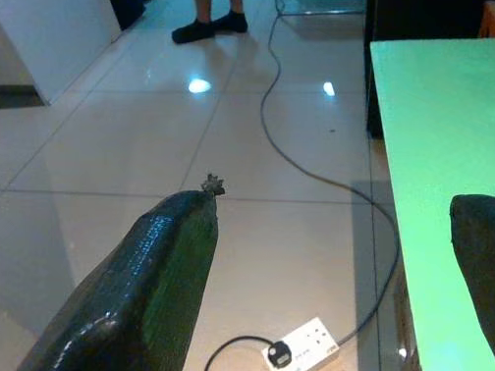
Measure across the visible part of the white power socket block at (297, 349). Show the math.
Real span: about 8.0 cm
Endpoints: (288, 334), (311, 370)
Span in the image = sqrt((311 - 288)^2 + (370 - 334)^2) = 43 px
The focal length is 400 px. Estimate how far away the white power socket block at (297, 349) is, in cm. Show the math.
Depth = focal length * real span / span in the image = 400 * 8.0 / 43 = 74.4 cm
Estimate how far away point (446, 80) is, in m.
0.468
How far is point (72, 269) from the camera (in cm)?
91.3
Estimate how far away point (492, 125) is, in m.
0.401
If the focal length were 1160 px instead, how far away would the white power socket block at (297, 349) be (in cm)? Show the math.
Depth = focal length * real span / span in the image = 1160 * 8.0 / 43 = 215.8 cm
